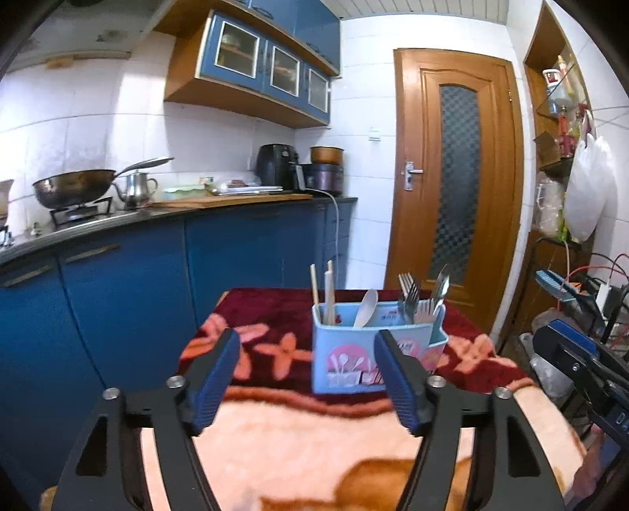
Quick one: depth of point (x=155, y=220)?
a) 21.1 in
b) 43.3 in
a
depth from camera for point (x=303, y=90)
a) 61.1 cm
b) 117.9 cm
b
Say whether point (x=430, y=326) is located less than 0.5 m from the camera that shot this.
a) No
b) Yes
b
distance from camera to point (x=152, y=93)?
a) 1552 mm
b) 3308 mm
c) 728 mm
c
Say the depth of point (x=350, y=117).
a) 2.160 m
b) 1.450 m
b
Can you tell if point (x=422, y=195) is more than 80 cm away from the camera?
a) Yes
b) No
a
